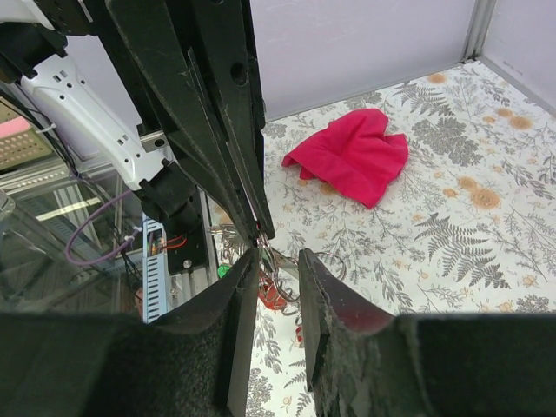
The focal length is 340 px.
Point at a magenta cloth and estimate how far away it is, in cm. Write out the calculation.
Pixel: (350, 155)
Edge pixels: (321, 130), (389, 182)
Size in the image = sqrt((389 - 321)**2 + (182 - 130)**2) = 86 px
Real size ~ 15.5 cm
Depth = focal length * real size / size in the image = 340 * 15.5 / 86 = 61.3 cm
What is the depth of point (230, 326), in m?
0.067
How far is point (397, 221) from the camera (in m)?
0.576
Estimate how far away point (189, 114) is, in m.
0.148
